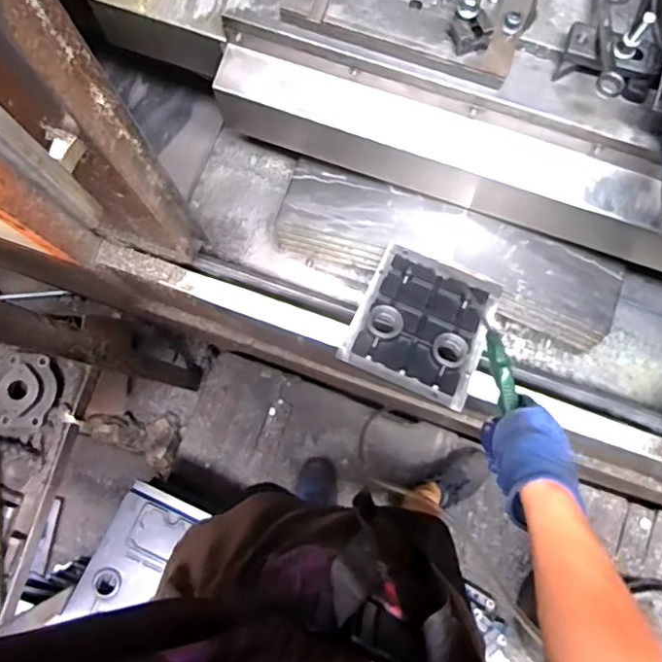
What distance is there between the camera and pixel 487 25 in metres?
0.74

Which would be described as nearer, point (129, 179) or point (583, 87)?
point (129, 179)

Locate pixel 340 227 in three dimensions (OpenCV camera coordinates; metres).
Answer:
(0.017, -0.188, 1.028)

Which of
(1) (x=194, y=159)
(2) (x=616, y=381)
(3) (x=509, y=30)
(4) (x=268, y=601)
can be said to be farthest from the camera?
(1) (x=194, y=159)

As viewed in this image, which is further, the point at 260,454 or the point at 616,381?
the point at 260,454

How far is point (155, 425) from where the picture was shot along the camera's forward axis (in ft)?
4.84

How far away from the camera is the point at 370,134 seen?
0.91 m

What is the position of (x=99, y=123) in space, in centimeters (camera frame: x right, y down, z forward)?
(-23.4, -20.9, 56.2)

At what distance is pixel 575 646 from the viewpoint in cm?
38.8

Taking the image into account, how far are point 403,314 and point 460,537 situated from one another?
2.028ft

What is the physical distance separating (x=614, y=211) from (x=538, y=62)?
0.24 meters

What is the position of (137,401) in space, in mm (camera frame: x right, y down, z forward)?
(-520, 190, 1503)

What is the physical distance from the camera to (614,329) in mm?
1134

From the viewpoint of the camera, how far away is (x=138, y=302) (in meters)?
1.09

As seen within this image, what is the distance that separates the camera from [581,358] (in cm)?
111.4

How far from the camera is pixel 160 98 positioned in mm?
1257

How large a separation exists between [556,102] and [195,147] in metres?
0.77

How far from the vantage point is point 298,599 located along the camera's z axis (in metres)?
0.38

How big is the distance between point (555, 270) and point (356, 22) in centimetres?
53.8

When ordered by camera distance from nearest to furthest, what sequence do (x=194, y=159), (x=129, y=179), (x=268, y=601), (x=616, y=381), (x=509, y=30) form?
(x=268, y=601) < (x=129, y=179) < (x=509, y=30) < (x=616, y=381) < (x=194, y=159)

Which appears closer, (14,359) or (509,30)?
(509,30)

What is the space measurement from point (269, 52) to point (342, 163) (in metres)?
0.26

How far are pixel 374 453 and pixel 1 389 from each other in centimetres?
77.3
